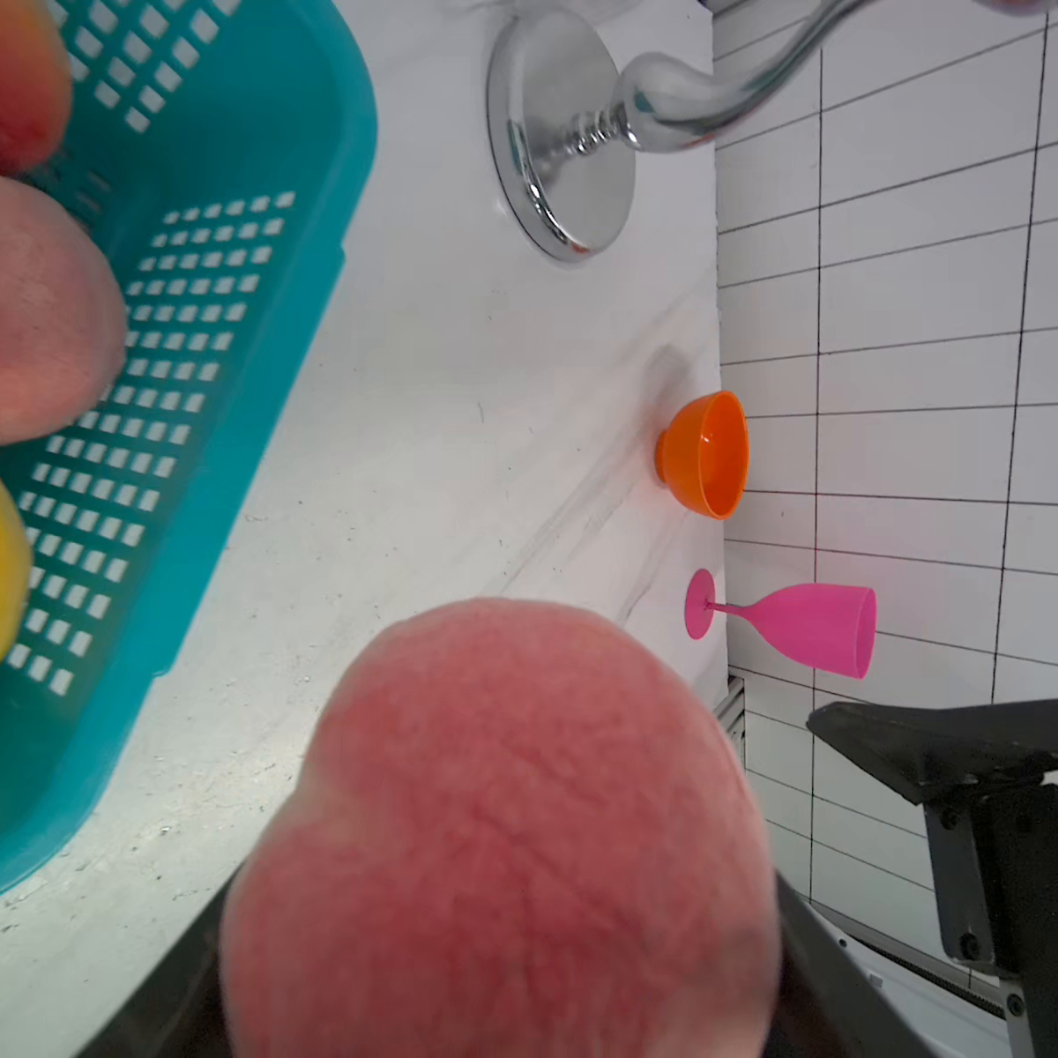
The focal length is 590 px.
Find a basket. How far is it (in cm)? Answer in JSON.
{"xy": [208, 170], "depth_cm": 22.3}
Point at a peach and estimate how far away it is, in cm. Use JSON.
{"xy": [508, 875], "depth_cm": 6.1}
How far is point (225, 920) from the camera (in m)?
0.069
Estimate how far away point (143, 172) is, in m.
0.233
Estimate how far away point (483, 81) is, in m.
0.376
